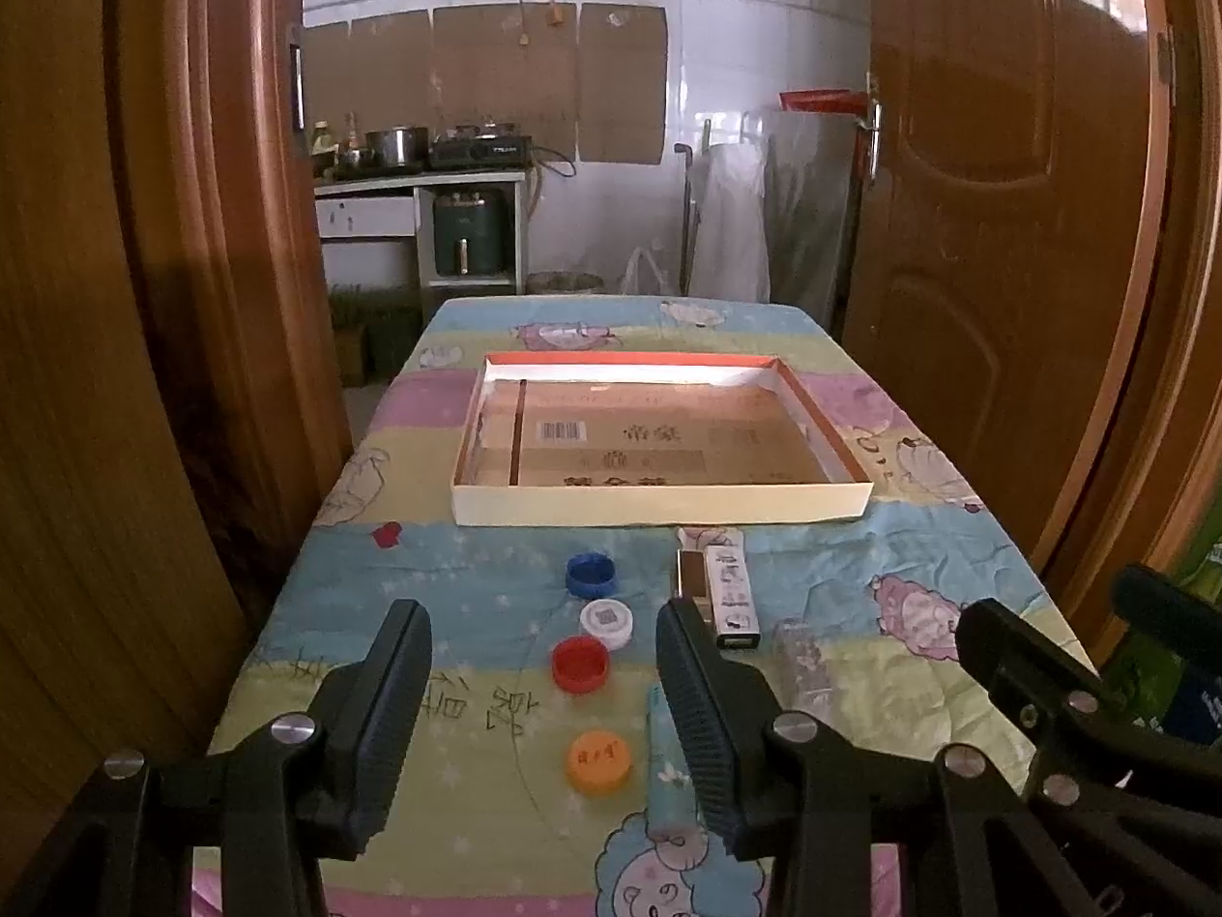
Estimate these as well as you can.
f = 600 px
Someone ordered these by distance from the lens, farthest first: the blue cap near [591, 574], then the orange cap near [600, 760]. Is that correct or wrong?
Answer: correct
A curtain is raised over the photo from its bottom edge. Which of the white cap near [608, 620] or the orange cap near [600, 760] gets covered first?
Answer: the orange cap
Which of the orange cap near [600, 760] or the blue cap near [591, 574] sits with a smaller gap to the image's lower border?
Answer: the orange cap
